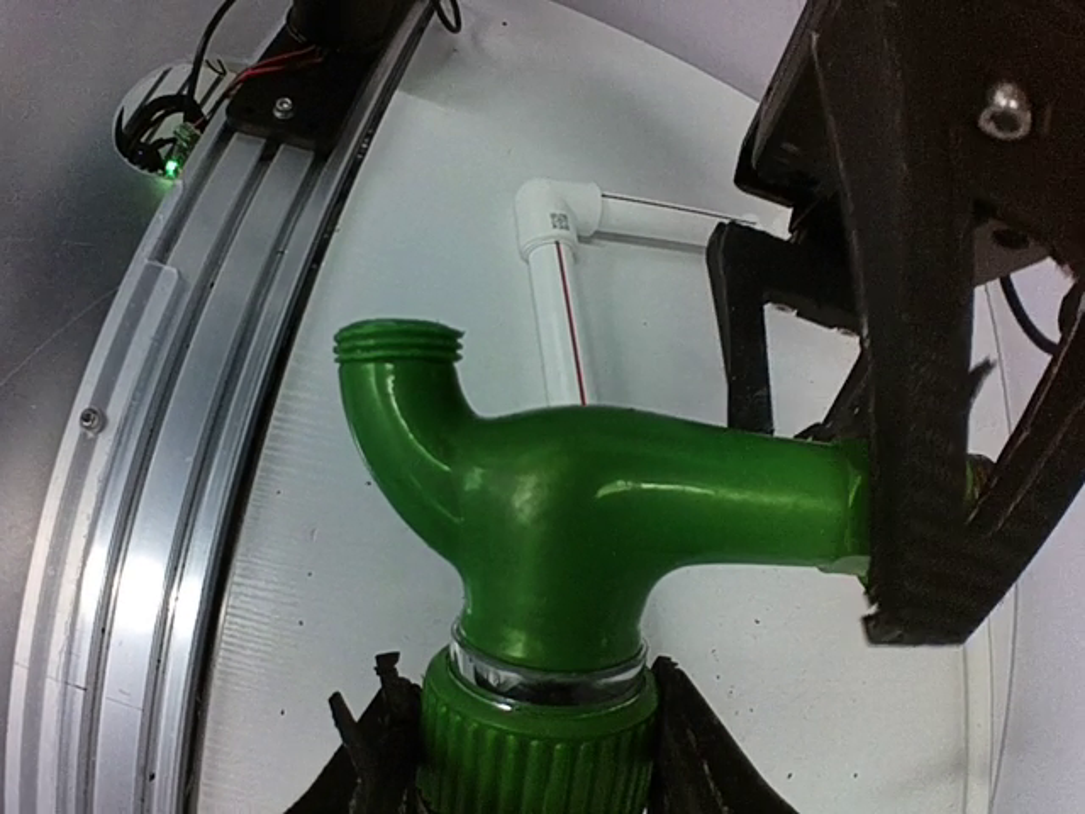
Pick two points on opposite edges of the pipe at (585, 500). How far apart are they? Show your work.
True size: about 3.4 cm
Edges: (537, 668), (612, 409)
Size in pixels = sqrt((612 - 537)^2 + (668 - 409)^2) = 270 px
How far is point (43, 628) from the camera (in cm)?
18.4
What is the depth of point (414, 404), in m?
0.074
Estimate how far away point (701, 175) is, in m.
0.414
